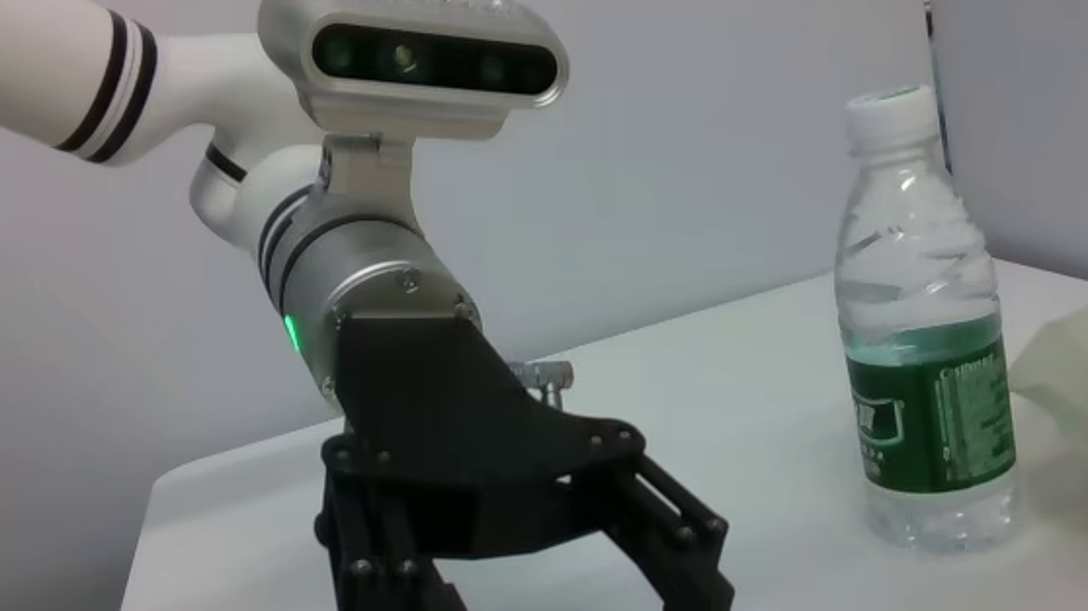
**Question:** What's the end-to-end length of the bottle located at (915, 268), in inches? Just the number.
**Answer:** 6.9

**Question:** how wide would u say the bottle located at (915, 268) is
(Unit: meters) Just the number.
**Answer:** 0.056

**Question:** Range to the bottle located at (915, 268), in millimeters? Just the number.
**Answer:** 431

